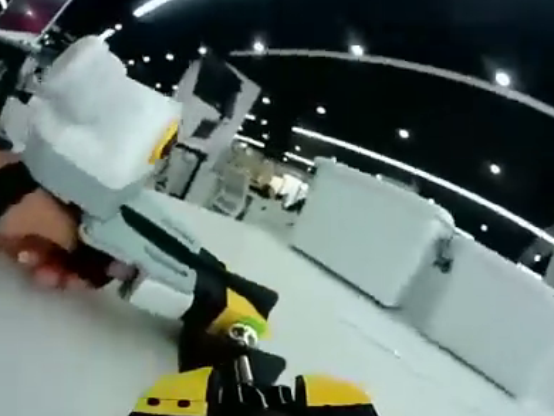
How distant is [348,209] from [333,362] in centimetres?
56.3

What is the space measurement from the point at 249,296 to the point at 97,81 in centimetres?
14.6

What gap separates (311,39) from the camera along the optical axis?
129.36 inches

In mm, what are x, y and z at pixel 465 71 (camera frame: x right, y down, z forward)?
(1927, -1417, 2384)

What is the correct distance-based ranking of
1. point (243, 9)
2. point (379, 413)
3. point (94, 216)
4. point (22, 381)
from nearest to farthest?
point (22, 381)
point (94, 216)
point (379, 413)
point (243, 9)

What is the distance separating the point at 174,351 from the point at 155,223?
79 millimetres

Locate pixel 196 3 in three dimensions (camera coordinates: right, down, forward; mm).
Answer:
(-1016, -2782, 3239)

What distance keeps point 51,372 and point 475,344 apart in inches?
28.85

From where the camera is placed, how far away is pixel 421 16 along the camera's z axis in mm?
2135

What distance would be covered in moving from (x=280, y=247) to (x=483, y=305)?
20.98 inches

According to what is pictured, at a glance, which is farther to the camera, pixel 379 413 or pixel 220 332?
pixel 379 413

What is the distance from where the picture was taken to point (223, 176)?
3.33 m

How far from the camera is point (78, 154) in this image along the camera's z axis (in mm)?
108

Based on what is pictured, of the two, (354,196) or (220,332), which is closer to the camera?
(220,332)

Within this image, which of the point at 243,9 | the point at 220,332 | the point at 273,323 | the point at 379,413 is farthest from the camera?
the point at 243,9

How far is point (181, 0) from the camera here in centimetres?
320.4

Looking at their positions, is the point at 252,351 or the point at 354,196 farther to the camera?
the point at 354,196

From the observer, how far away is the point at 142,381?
0.12m

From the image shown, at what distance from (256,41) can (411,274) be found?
4.03m

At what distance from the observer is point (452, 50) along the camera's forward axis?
7.448 ft

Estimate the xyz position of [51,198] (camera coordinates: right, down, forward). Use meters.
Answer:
(-0.107, -0.007, 0.113)

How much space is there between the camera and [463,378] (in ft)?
1.33

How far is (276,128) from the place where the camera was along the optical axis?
4.87m
